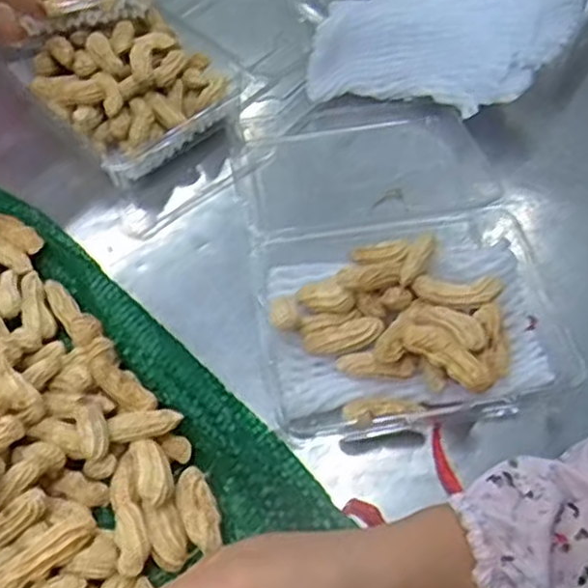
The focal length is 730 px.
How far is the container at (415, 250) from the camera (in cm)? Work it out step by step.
Endpoints: (353, 105), (403, 429)
Actual span ≈ 20.9 cm
Span in the image = sqrt((403 - 353)^2 + (429 - 105)^2) = 328 px
Distance from the camera = focal length * actual span / span in the image = 730 * 20.9 / 328 = 46.5 cm
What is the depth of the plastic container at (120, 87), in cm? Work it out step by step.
Endpoints: (49, 34), (169, 160)
Actual span ≈ 12.7 cm
Span in the image = sqrt((169 - 49)^2 + (160 - 34)^2) = 174 px
Distance from the camera = focal length * actual span / span in the image = 730 * 12.7 / 174 = 53.3 cm
